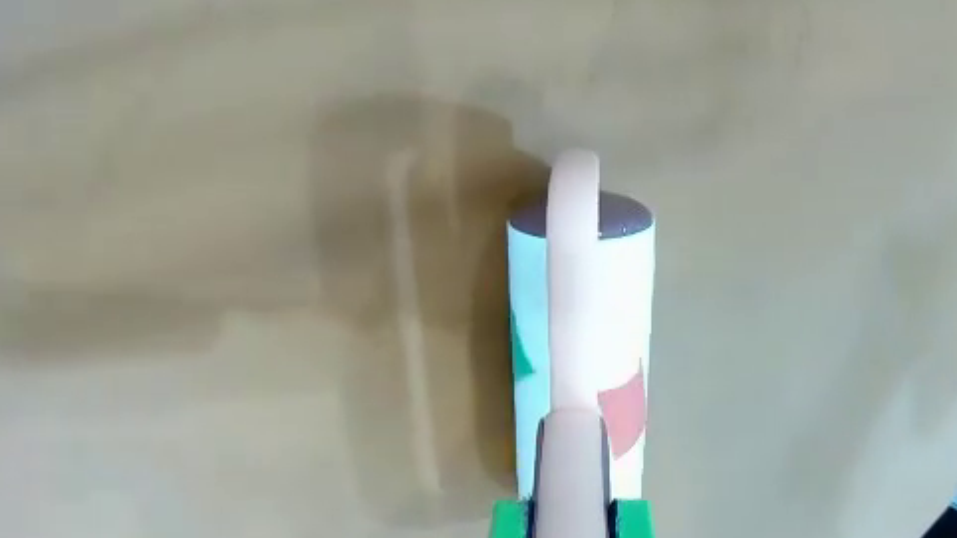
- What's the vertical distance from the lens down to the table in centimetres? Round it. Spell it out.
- seventeen centimetres
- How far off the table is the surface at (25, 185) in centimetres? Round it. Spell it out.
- zero centimetres
